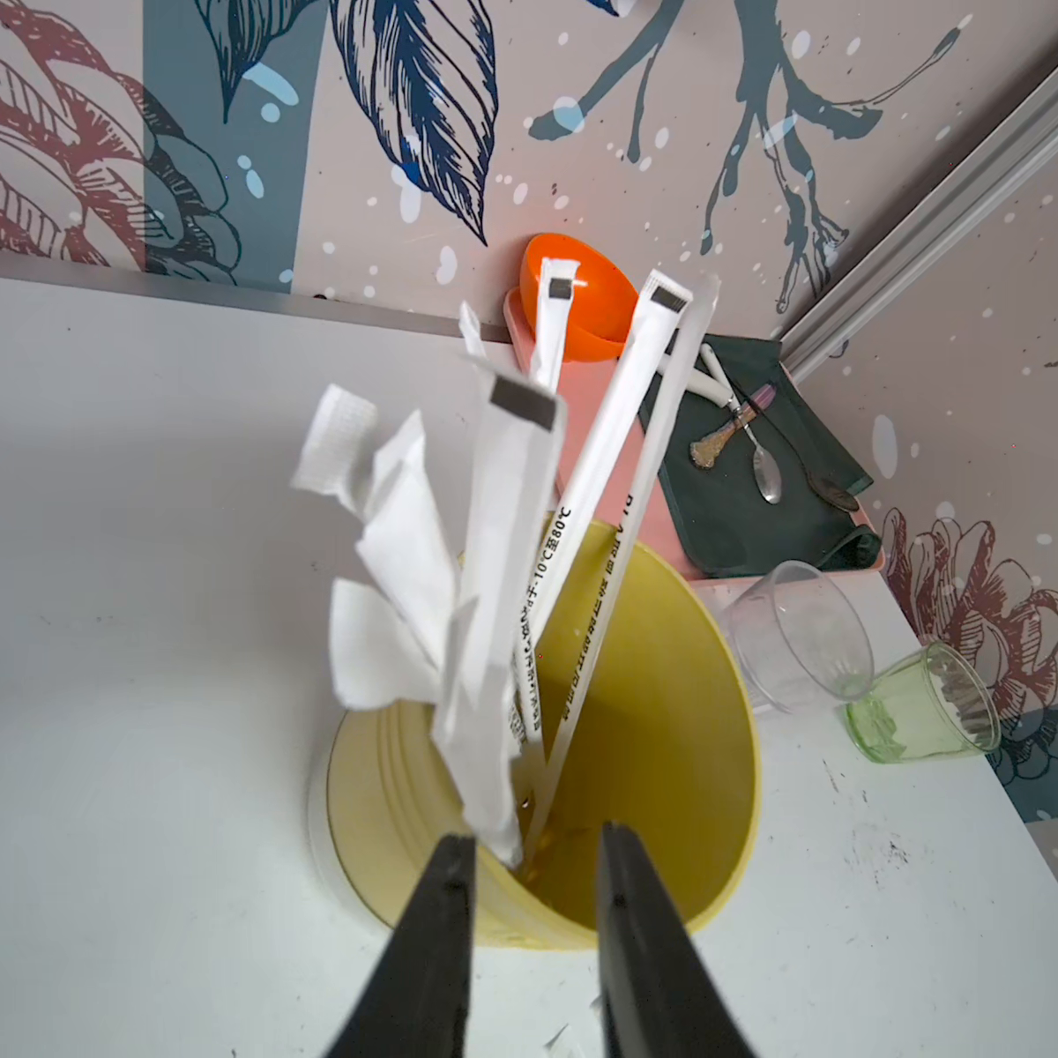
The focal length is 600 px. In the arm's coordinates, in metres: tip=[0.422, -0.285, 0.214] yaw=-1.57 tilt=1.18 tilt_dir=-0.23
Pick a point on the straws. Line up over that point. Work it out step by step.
Straws: at (495, 587)
Spot straight below the gripper: (293, 942)
Error right in the picture ≈ -0.017 m, ignoring height (the point only appears right of the landing spot because of the viewpoint)
Error up in the picture ≈ 0.033 m
Picture right, in the arm's axes = (cos(yaw), sin(yaw)) = (cos(-1.57), sin(-1.57)) = (0.001, -1.000)
Picture up, in the arm's axes = (-sin(yaw), cos(yaw)) = (1.000, 0.001)
Move = error right × picture right + error up × picture up = -0.017 × (0.001, -1.000) + 0.033 × (1.000, 0.001) = (0.033, 0.017) m
Target = tip + move = (0.422, -0.285) + (0.033, 0.017) = (0.455, -0.268) m
Length of the move = √(0.033² + 0.017²) = 0.037 m
Already lined up (within 0.02 m)? 0.037 ≥ 0.02, so no
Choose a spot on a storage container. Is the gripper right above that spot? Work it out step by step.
Storage container: at (674, 733)
Spot straight below the gripper: (293, 942)
Error right in the picture ≈ 0.097 m
Error up in the picture ≈ 0.055 m
Picture right, in the arm's axes = (cos(yaw), sin(yaw)) = (cos(-1.57), sin(-1.57)) = (0.001, -1.000)
Picture up, in the arm's axes = (-sin(yaw), cos(yaw)) = (1.000, 0.001)
Move = error right × picture right + error up × picture up = 0.097 × (0.001, -1.000) + 0.055 × (1.000, 0.001) = (0.055, -0.097) m
Target = tip + move = (0.422, -0.285) + (0.055, -0.097) = (0.477, -0.382) m
Length of the move = √(0.055² + (-0.097)²) = 0.112 m
Lined up (within 0.02 m)? 0.112 ≥ 0.02, so no
